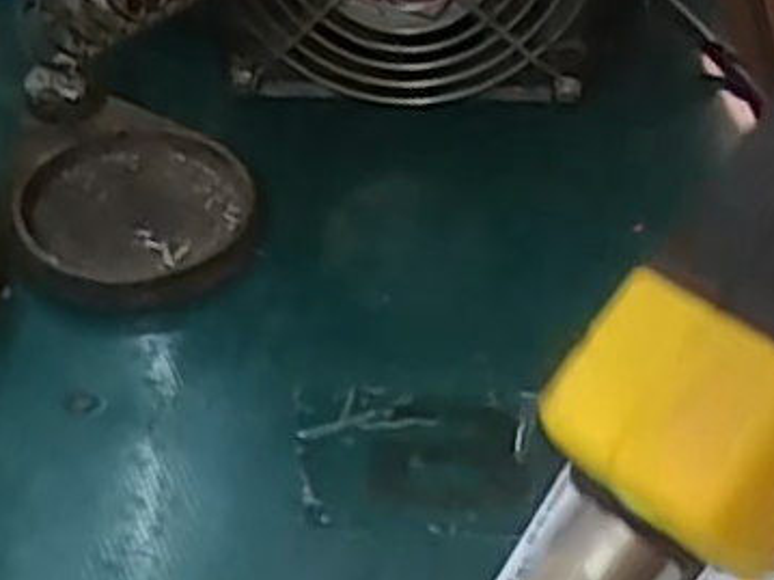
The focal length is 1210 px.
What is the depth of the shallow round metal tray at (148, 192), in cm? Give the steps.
Edge pixels: (10, 204), (258, 204)
Real size ≈ 7.0 cm
Size in pixels = 258 − 10 = 248 px
Distance = focal length × real size ÷ size in pixels = 1210 × 7.0 ÷ 248 = 34.2 cm
